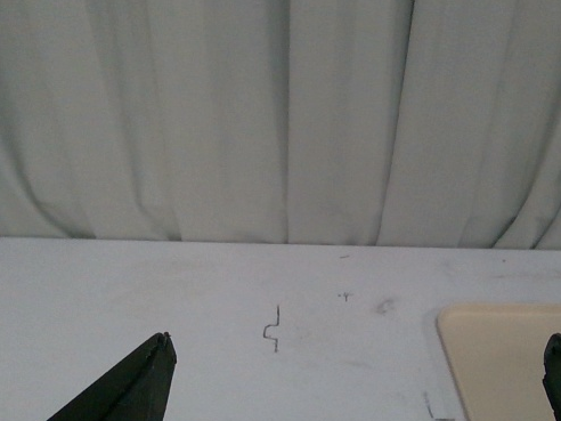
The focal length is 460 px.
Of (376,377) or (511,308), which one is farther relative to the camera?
(511,308)

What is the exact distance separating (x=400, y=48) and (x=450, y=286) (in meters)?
0.277

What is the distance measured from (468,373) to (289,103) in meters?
0.326

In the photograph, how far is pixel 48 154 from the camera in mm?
565

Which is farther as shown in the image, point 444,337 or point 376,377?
point 444,337

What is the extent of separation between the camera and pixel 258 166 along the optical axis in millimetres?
544

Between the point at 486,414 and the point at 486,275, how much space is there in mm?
226

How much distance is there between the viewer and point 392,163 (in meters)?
0.525

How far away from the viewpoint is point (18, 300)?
52.5cm

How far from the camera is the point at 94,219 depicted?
61.1 cm

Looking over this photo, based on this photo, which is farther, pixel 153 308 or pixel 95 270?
pixel 95 270

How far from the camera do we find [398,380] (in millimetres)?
405

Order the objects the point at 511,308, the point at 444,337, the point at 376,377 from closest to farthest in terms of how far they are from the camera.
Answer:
the point at 376,377, the point at 444,337, the point at 511,308

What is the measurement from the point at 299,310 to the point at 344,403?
132 mm

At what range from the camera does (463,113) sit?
1.597 ft

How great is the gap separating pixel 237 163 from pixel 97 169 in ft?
0.551

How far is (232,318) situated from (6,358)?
21.9 centimetres

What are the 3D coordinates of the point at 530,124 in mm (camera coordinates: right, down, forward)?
(282, -97, 501)

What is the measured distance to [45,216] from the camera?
2.036 ft

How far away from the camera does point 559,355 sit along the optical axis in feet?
0.295

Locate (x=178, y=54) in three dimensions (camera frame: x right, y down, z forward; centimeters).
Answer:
(-10.2, -15.6, 47.5)

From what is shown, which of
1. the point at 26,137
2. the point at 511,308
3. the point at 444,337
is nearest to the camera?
the point at 444,337

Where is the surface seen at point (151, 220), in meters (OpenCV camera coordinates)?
(-0.170, 0.014, 0.611)
